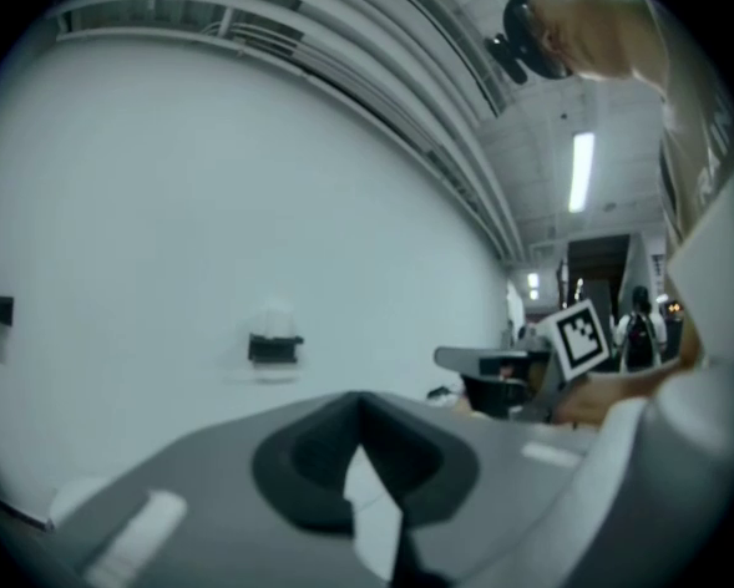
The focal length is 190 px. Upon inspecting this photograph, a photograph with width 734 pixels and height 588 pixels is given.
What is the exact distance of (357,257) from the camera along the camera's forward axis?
902mm

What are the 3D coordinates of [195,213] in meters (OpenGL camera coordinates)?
(-0.553, 0.268, -0.448)

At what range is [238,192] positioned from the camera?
1.793 feet

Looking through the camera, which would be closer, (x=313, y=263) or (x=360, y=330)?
(x=313, y=263)

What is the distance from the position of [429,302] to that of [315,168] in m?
1.099

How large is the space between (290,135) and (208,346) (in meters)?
0.952

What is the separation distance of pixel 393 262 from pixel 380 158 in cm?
72.5

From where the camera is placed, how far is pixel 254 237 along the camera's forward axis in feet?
1.928

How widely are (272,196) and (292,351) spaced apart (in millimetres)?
606

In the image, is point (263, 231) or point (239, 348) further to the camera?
point (263, 231)

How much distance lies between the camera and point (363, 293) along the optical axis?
911 millimetres

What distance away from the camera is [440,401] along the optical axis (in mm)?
1111

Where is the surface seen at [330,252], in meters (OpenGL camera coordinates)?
(-0.157, 0.184, -0.804)

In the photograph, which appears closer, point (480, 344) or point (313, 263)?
point (313, 263)

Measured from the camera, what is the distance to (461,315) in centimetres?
176.9

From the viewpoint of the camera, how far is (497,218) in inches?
80.42

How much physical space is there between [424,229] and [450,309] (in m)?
0.725

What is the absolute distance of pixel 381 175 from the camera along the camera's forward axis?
43.40 inches

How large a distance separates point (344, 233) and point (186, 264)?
649 millimetres

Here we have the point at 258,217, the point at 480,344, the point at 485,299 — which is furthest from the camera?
the point at 485,299

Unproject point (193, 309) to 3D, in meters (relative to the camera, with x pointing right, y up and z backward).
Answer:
(-0.525, -0.045, -0.442)

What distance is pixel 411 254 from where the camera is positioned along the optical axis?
1232mm

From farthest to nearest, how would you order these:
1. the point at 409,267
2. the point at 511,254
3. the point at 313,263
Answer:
1. the point at 511,254
2. the point at 409,267
3. the point at 313,263
